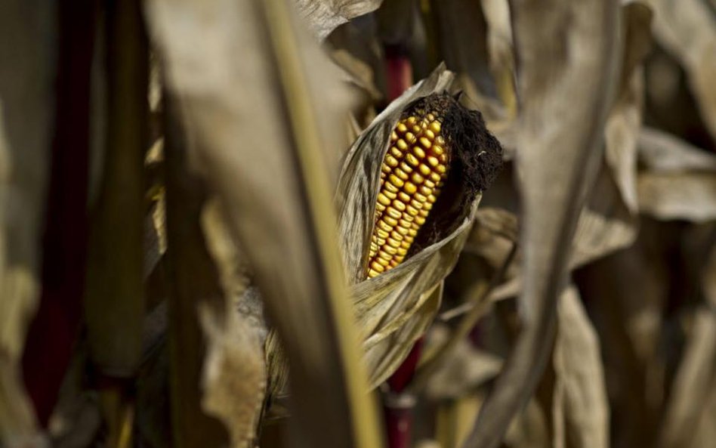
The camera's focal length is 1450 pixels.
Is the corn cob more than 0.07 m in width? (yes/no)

no

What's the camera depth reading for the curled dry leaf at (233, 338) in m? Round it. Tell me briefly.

0.92 m.

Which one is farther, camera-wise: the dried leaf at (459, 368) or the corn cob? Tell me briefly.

the dried leaf

